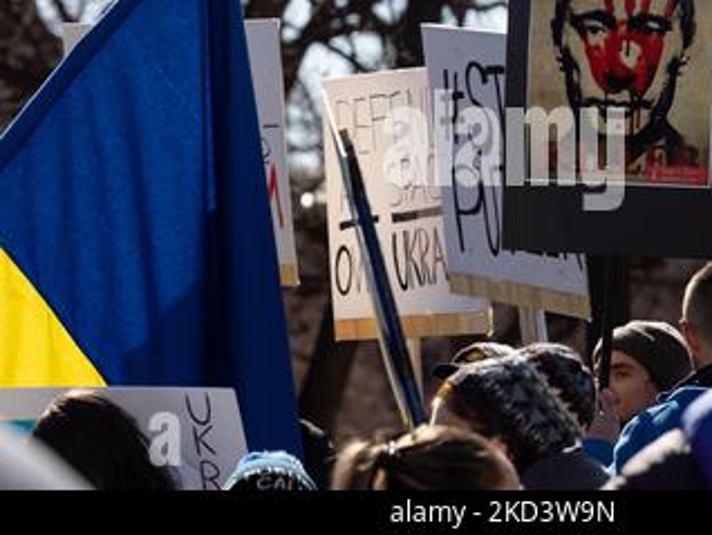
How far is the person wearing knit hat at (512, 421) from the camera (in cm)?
648.3
